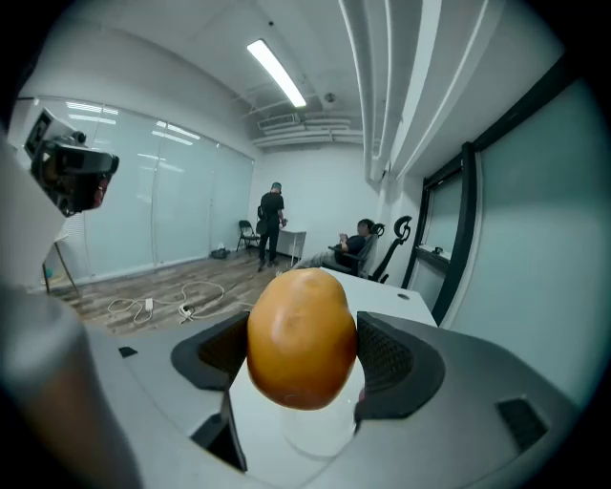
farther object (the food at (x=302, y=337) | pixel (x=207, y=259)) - Pixel (x=207, y=259)
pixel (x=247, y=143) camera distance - 3.00 meters
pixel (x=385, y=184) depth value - 2.19 meters
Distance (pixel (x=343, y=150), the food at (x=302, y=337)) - 3.51 meters
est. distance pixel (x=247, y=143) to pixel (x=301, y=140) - 1.36 meters
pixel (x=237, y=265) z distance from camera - 2.63 meters
